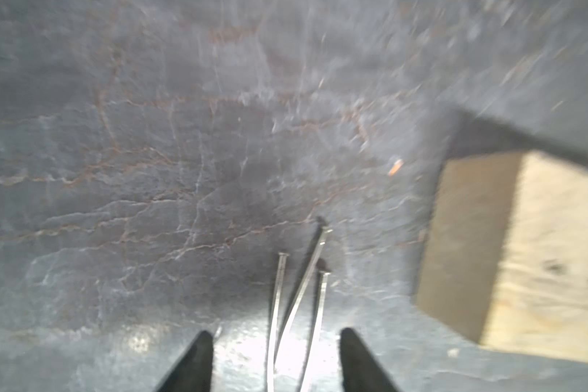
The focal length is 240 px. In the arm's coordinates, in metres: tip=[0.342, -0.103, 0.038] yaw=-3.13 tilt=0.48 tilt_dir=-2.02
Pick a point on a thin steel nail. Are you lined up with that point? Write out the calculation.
Thin steel nail: at (282, 255)
Where the gripper would land: (263, 315)
Gap right in the image ~ 0.009 m
Gap up in the image ~ 0.027 m
Image right, in the arm's axes = (cos(yaw), sin(yaw)) = (cos(-3.13), sin(-3.13)) = (-1.000, -0.012)
Image up, in the arm's axes = (-sin(yaw), cos(yaw)) = (0.012, -1.000)
Move = gap right * image right + gap up * image up = 0.009 * (-1.000, -0.012) + 0.027 * (0.012, -1.000) = (-0.009, -0.027) m
Goal = tip + move = (0.342, -0.103) + (-0.009, -0.027) = (0.333, -0.130) m
Distance to move = sqrt((-0.009)**2 + (-0.027)**2) = 0.028 m
Lined up (within 0.02 m)? 0.028 >= 0.02, so no
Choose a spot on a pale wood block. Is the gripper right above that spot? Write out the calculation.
Pale wood block: at (519, 278)
Where the gripper would land: (263, 315)
Gap right in the image ~ 0.101 m
Gap up in the image ~ 0.022 m
Image right, in the arm's axes = (cos(yaw), sin(yaw)) = (cos(-3.13), sin(-3.13)) = (-1.000, -0.012)
Image up, in the arm's axes = (-sin(yaw), cos(yaw)) = (0.012, -1.000)
Move = gap right * image right + gap up * image up = 0.101 * (-1.000, -0.012) + 0.022 * (0.012, -1.000) = (-0.101, -0.023) m
Goal = tip + move = (0.342, -0.103) + (-0.101, -0.023) = (0.241, -0.126) m
Distance to move = sqrt((-0.101)**2 + (-0.023)**2) = 0.104 m
Lined up (within 0.02 m)? 0.104 >= 0.02, so no
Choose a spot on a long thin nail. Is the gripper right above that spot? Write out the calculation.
Long thin nail: at (326, 229)
Where the gripper would land: (263, 315)
Gap right in the image ~ 0.032 m
Gap up in the image ~ 0.039 m
Image right, in the arm's axes = (cos(yaw), sin(yaw)) = (cos(-3.13), sin(-3.13)) = (-1.000, -0.012)
Image up, in the arm's axes = (-sin(yaw), cos(yaw)) = (0.012, -1.000)
Move = gap right * image right + gap up * image up = 0.032 * (-1.000, -0.012) + 0.039 * (0.012, -1.000) = (-0.032, -0.039) m
Goal = tip + move = (0.342, -0.103) + (-0.032, -0.039) = (0.310, -0.142) m
Distance to move = sqrt((-0.032)**2 + (-0.039)**2) = 0.050 m
Lined up (within 0.02 m)? 0.050 >= 0.02, so no
